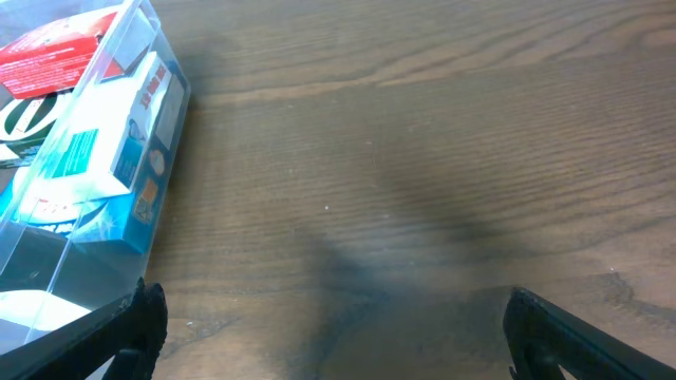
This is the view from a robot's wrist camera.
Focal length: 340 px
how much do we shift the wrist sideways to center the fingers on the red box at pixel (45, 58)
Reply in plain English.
19.4 centimetres to the left to line up with the red box at pixel (45, 58).
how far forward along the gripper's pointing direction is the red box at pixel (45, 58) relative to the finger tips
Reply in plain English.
That'd be 16.9 centimetres.
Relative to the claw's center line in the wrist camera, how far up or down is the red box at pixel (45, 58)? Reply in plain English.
Target offset 5.6 centimetres up.
